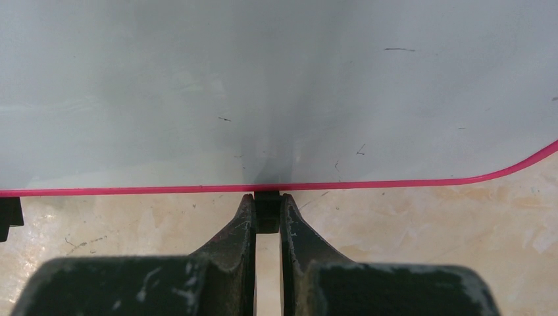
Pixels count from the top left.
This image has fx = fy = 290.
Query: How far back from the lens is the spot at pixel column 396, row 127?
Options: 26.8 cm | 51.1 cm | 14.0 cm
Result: 14.0 cm
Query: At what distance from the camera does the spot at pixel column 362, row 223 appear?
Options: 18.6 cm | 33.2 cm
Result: 18.6 cm
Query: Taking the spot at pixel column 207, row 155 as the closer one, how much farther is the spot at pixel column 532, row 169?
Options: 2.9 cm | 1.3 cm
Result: 2.9 cm
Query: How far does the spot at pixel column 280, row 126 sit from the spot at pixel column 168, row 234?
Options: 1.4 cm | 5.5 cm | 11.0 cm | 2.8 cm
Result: 11.0 cm
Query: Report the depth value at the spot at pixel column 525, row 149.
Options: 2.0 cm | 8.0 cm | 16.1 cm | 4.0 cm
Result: 16.1 cm
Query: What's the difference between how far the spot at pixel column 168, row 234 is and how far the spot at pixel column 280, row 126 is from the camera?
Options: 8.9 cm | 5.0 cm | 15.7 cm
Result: 5.0 cm
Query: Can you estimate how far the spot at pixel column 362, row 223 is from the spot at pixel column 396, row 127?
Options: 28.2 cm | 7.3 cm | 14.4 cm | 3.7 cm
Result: 7.3 cm
